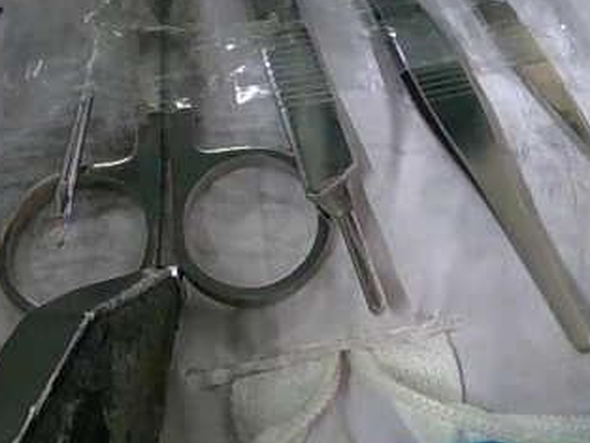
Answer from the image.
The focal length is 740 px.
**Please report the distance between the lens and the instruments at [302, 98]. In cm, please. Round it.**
12 cm.

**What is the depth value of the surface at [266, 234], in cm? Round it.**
11 cm.

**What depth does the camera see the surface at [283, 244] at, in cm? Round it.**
11 cm.

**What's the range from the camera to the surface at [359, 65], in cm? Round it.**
13 cm.

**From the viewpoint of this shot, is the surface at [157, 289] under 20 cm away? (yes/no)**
Yes.

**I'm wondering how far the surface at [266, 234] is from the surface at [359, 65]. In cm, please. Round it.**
4 cm.

